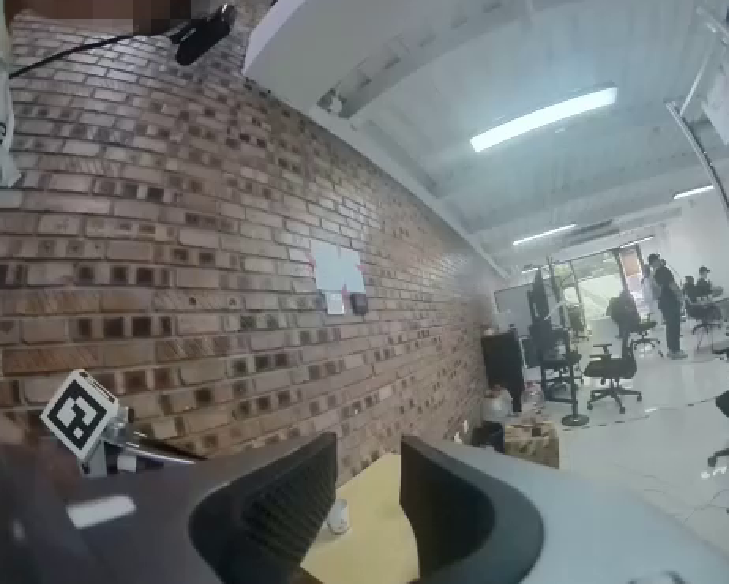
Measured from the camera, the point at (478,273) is 136.8 in away.
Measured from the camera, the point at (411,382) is 47.8 in away.
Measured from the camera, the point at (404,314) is 53.1 in away.
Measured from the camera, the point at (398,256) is 58.4 in away.
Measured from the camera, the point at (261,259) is 29.2 in away.
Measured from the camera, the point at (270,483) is 2.3 in away.
